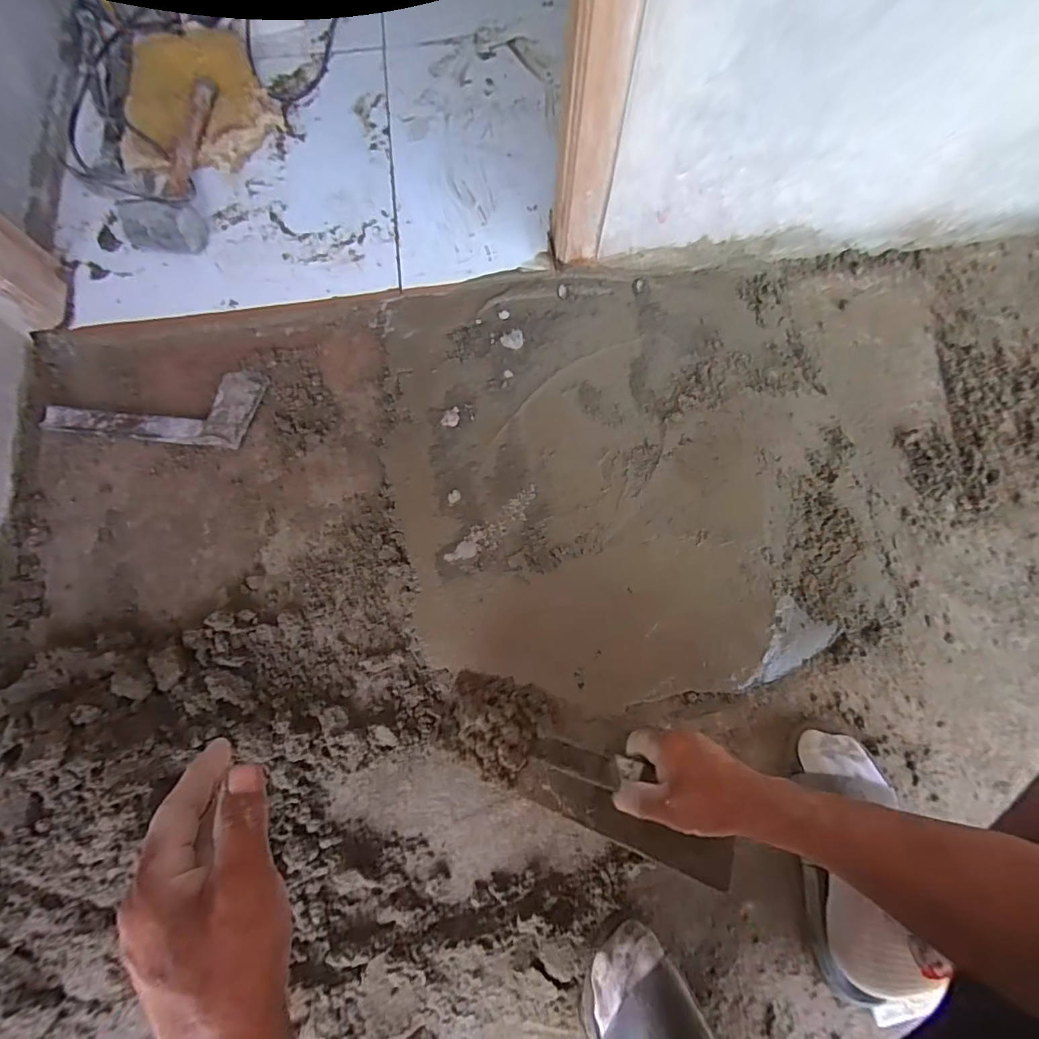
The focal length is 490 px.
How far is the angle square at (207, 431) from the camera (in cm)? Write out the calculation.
Endpoints: (41, 426), (266, 385)
Actual span ≈ 31.3 cm
Span in pixels = √((266 − 41)² + (426 − 385)²) = 229 px
Depth = focal length × actual span / span in pixels = 490 × 31.3 / 229 = 67.0 cm
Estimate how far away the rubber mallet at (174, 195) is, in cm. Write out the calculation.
Endpoints: (197, 80), (187, 254)
Actual span ≈ 25.1 cm
Span in pixels = √((197 − 187)² + (254 − 80)²) = 174 px
Depth = focal length × actual span / span in pixels = 490 × 25.1 / 174 = 70.7 cm
